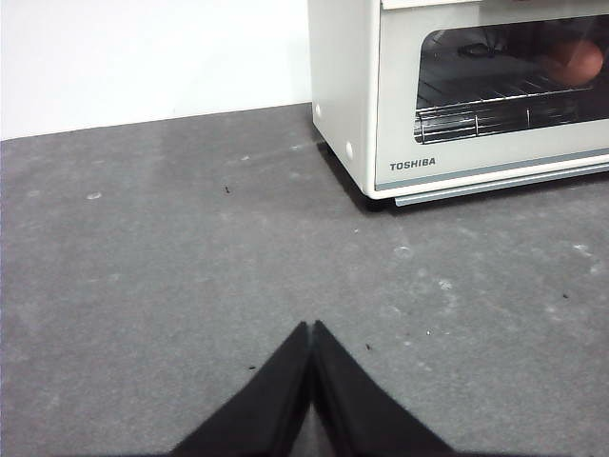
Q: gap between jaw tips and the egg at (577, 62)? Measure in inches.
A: 14.2 in.
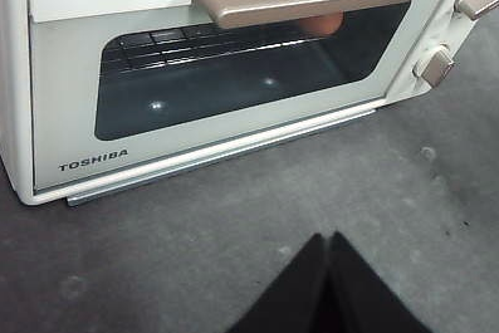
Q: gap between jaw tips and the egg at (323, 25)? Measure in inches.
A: 11.8 in.
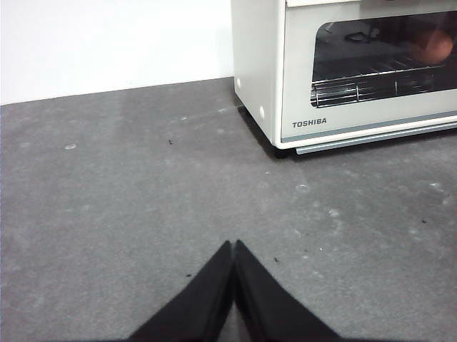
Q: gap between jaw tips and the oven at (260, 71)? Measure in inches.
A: 11.6 in.
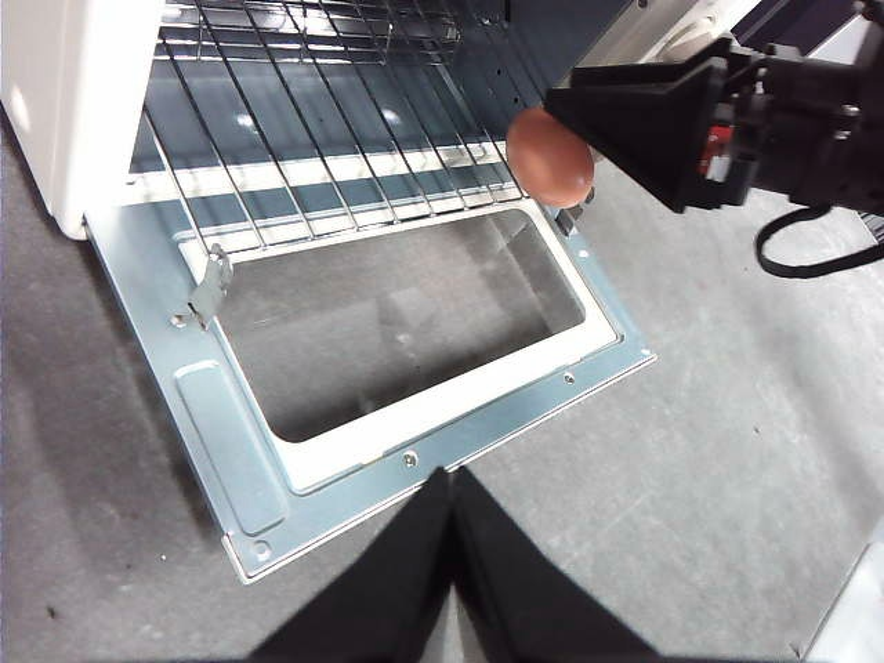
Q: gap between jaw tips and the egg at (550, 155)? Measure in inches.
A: 9.2 in.
